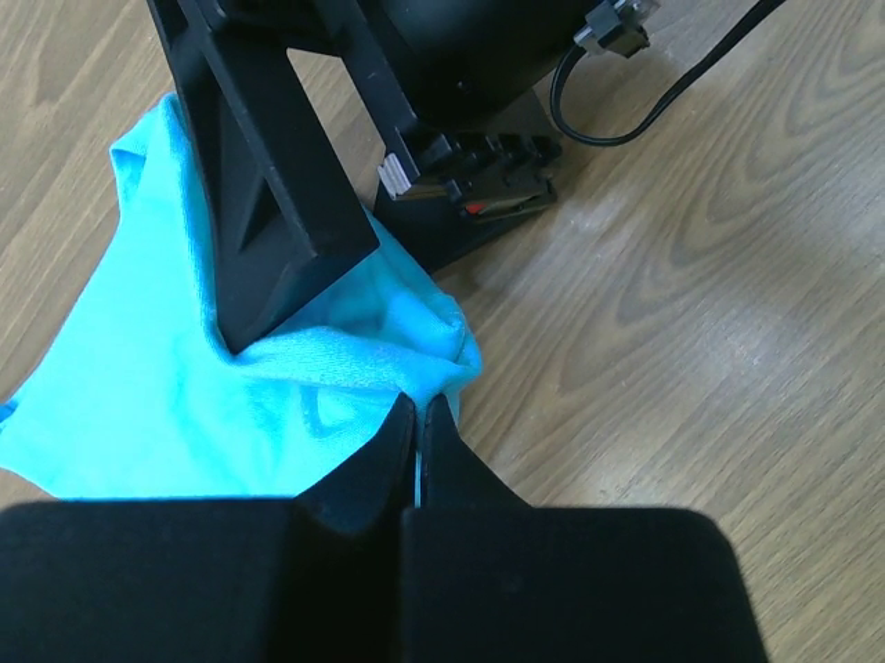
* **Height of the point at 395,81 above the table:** 10.9 cm
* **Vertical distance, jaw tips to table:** 7.8 cm
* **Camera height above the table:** 22.1 cm
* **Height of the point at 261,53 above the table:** 10.9 cm
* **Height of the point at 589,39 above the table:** 9.2 cm
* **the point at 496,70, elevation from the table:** 9.2 cm
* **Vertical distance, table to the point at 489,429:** 0.0 cm
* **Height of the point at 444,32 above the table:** 10.2 cm
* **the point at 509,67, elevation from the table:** 9.1 cm
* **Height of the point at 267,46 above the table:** 10.6 cm
